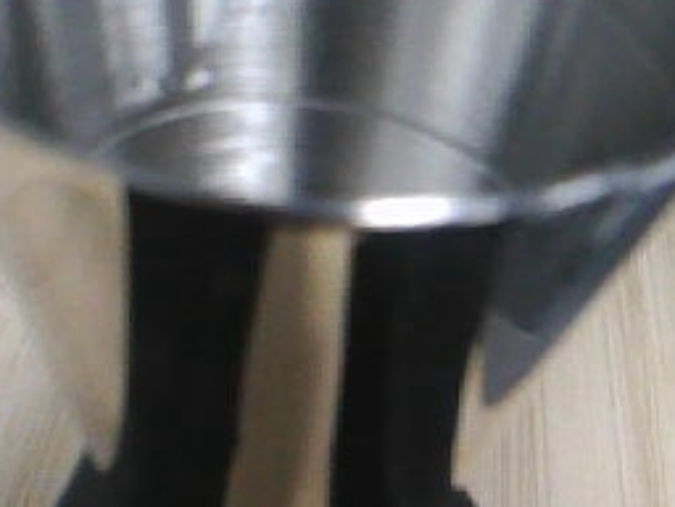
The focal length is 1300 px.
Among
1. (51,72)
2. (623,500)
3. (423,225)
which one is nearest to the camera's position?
(423,225)

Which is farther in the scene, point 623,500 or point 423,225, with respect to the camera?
point 623,500

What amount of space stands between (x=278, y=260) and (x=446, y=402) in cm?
1.8

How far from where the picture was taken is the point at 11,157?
0.07 m

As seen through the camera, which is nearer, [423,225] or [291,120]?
[423,225]

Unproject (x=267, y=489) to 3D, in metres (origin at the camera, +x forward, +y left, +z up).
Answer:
(0.081, 0.004, -0.014)

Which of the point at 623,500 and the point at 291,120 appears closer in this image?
the point at 291,120

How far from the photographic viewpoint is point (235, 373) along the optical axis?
0.07 meters

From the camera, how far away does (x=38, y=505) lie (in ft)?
0.65

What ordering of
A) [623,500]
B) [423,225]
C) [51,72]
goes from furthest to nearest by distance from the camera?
[623,500] → [51,72] → [423,225]

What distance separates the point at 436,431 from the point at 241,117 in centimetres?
4.8

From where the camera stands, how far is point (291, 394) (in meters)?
0.07

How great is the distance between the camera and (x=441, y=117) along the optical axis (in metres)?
0.12

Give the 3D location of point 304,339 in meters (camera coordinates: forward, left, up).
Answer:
(0.068, 0.002, -0.004)

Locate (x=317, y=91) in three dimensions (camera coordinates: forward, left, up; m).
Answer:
(0.118, 0.002, 0.015)

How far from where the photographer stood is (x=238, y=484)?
0.08 meters

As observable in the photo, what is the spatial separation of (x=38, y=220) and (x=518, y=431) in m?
0.17

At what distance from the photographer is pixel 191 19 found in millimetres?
112

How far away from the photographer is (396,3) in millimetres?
112

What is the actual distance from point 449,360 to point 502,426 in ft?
0.53

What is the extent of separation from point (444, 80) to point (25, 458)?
0.12m

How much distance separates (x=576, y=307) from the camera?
0.257ft
